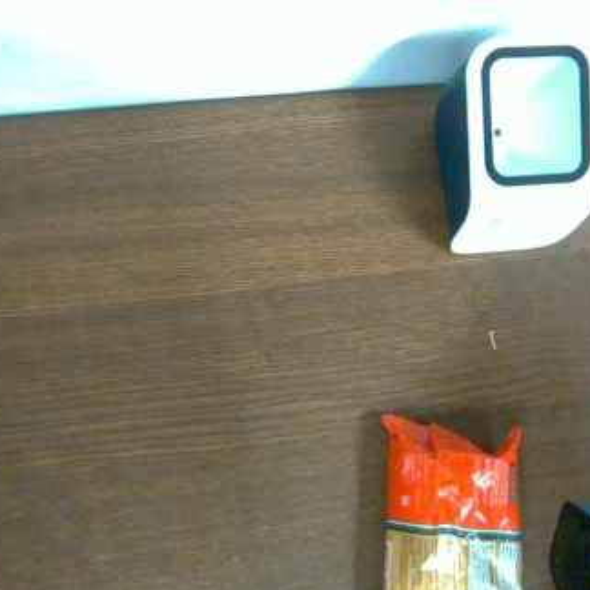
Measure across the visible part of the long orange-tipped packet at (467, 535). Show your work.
Real span: about 8.0 cm
Endpoints: (386, 535), (519, 535)
Apparent span = 519 - 386 = 133 px
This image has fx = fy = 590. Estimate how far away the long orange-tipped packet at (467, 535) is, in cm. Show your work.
Depth = focal length * real span / apparent span = 590 * 8.0 / 133 = 35.5 cm
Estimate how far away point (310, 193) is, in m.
0.435
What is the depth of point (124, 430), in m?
0.385
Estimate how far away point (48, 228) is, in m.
0.410
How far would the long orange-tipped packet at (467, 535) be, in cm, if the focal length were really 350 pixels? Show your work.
Depth = focal length * real span / apparent span = 350 * 8.0 / 133 = 21.1 cm
